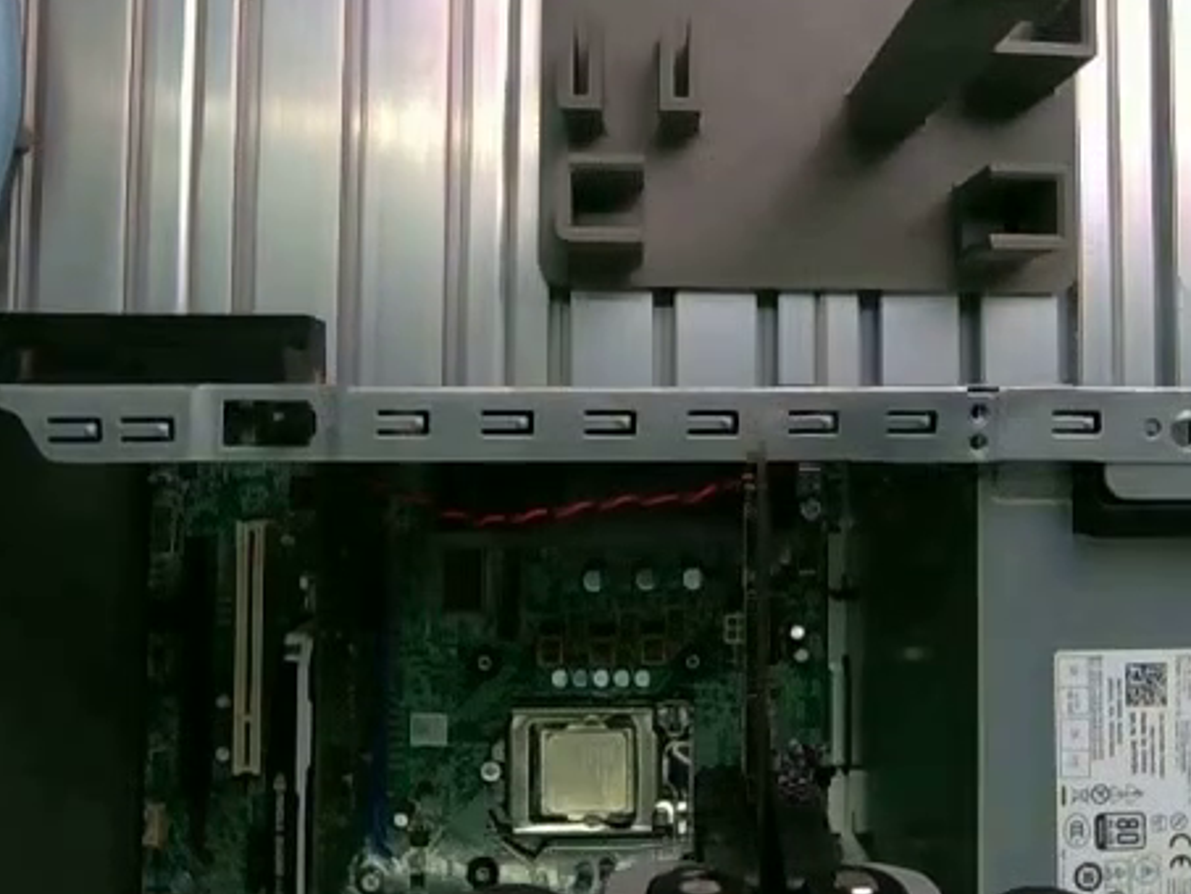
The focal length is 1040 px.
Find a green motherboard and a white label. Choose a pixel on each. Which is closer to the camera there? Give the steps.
Green motherboard: pixel (440, 690), depth: about 37.2 cm
White label: pixel (1142, 713), depth: about 24.3 cm
Comparison: 24.3 < 37.2
Answer: white label
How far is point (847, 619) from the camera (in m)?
0.385
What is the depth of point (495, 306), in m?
0.392
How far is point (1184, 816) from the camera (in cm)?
24.3
